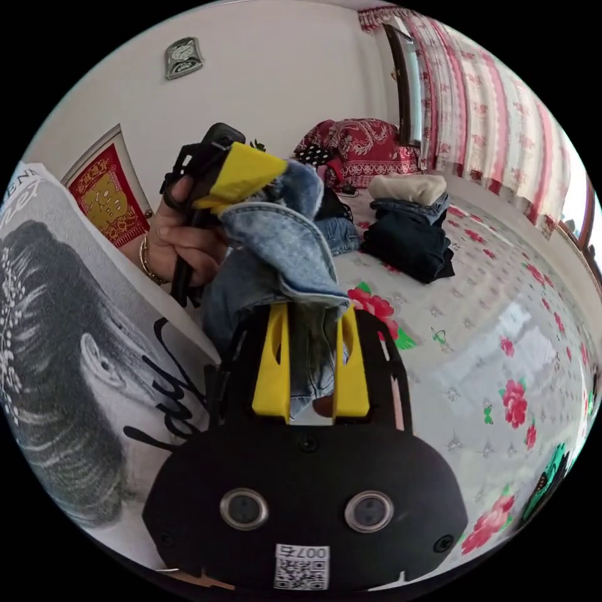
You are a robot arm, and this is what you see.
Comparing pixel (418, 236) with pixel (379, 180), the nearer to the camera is pixel (418, 236).
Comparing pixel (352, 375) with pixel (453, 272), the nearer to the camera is pixel (352, 375).
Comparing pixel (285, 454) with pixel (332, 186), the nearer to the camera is pixel (285, 454).
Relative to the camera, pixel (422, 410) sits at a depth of 0.301 m.
